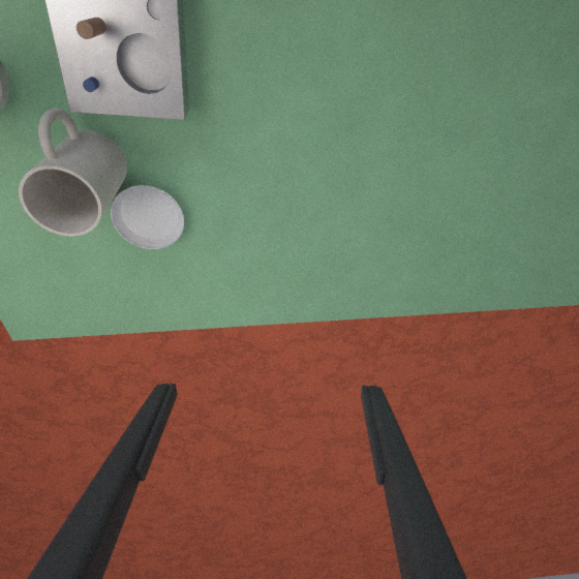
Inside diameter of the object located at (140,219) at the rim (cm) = 9
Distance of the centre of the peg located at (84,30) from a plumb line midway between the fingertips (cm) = 15
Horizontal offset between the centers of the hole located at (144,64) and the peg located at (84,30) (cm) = 5
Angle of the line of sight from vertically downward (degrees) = 38
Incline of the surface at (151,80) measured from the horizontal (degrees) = 0
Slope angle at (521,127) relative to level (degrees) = 0
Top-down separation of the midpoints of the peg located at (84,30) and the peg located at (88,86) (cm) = 5
